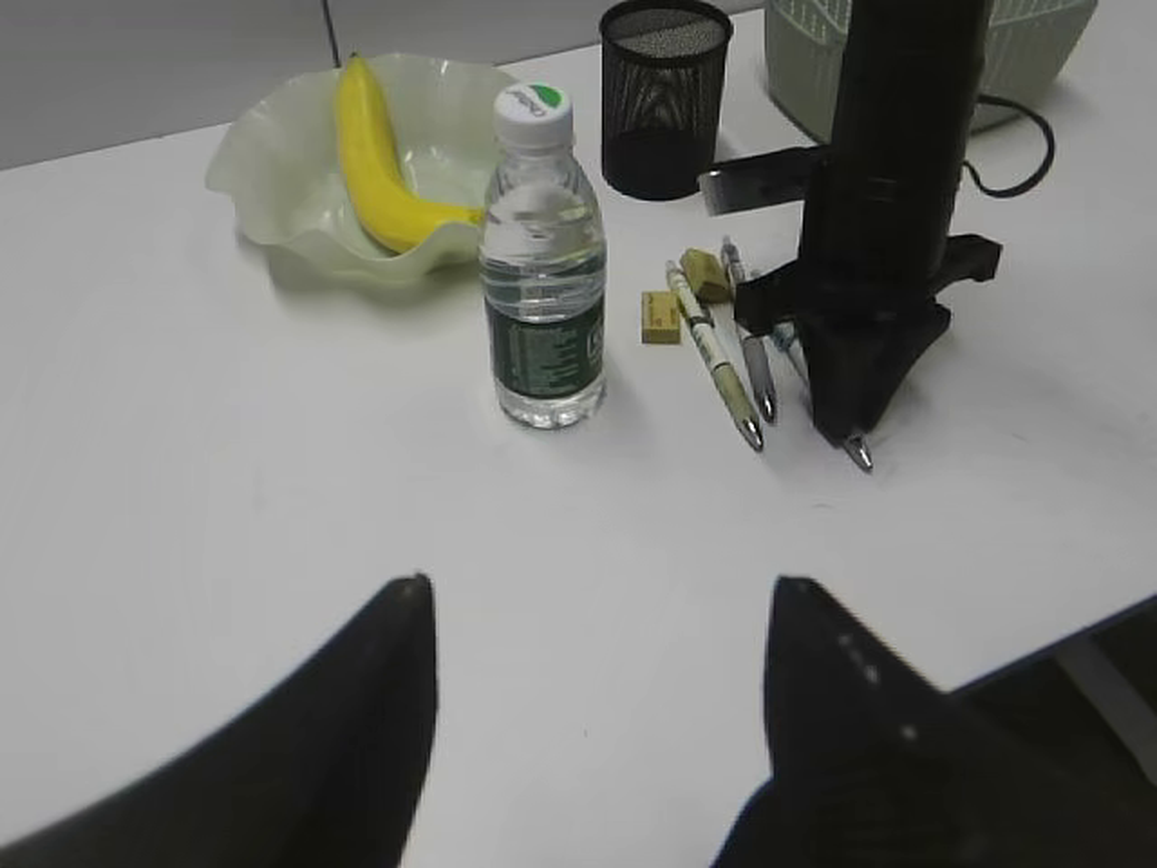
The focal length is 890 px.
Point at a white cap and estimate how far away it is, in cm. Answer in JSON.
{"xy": [532, 113], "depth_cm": 34.2}
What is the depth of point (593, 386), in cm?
44.7
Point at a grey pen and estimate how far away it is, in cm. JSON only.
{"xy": [756, 362], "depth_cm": 47.3}
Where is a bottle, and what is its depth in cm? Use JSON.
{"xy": [545, 245], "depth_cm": 37.1}
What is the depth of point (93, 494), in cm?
42.9
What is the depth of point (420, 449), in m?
0.45
